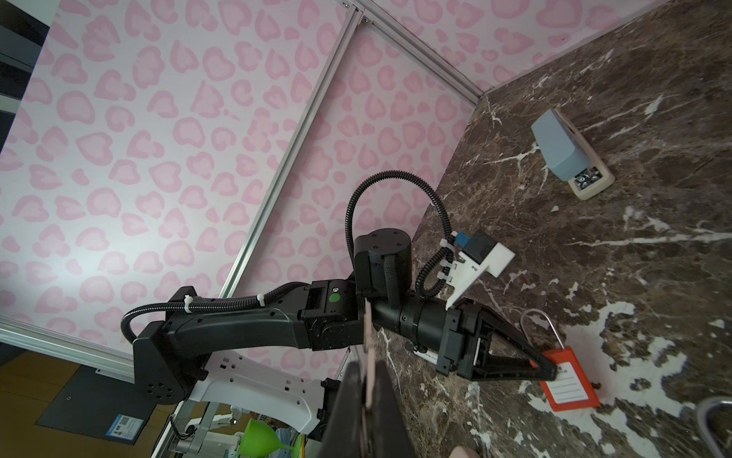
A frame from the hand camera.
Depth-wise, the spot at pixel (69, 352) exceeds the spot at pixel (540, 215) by 9.0 inches.
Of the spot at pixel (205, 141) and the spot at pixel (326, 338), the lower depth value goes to the spot at pixel (326, 338).
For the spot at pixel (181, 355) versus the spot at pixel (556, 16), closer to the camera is the spot at pixel (181, 355).
